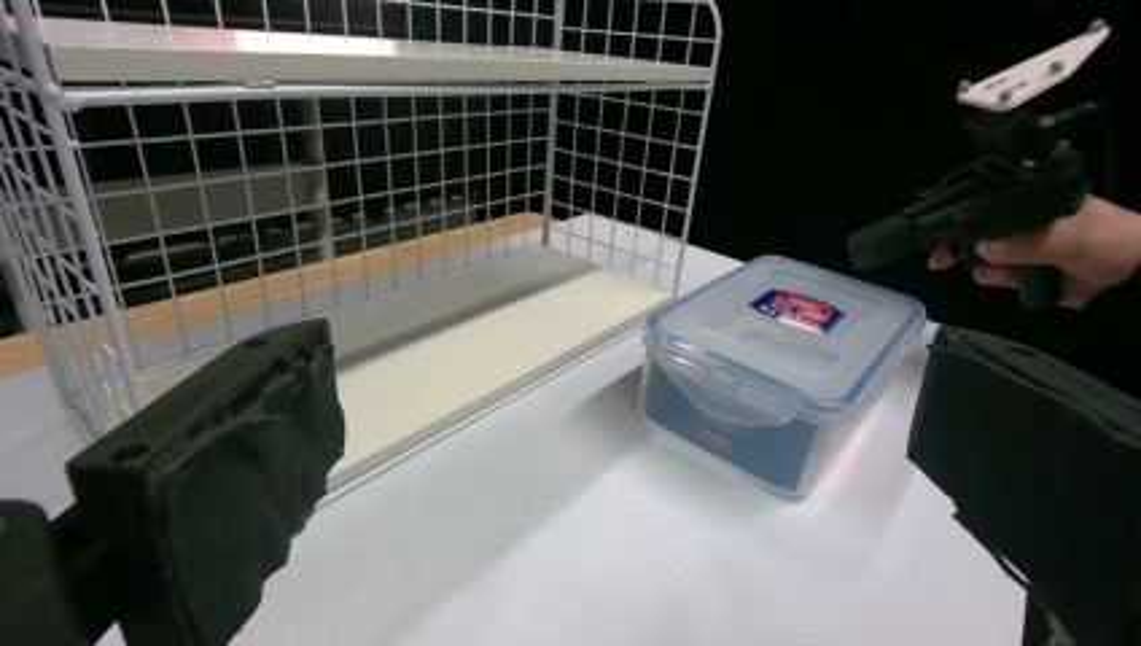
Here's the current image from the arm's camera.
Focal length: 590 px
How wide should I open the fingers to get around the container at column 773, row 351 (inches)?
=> about 5.0 in
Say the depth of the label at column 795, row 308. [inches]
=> about 15.0 in
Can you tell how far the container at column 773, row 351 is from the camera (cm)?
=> about 32.7 cm
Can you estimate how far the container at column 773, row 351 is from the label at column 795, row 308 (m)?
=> about 0.068 m
